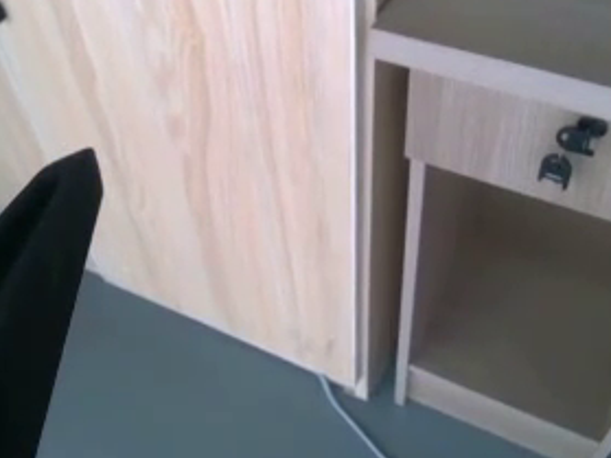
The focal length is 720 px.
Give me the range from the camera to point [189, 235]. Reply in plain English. Measured from the camera, point [189, 235] is 909 millimetres away.
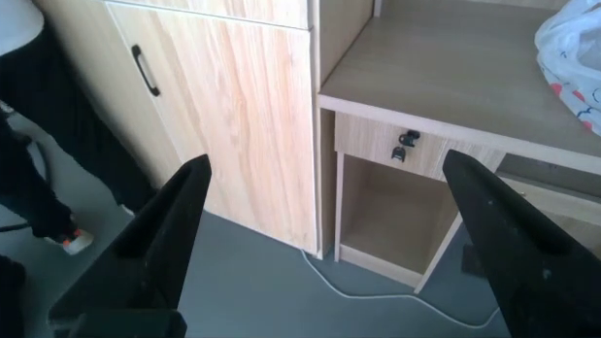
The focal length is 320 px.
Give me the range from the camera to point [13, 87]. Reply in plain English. Measured from the camera, point [13, 87] is 737 millimetres away.
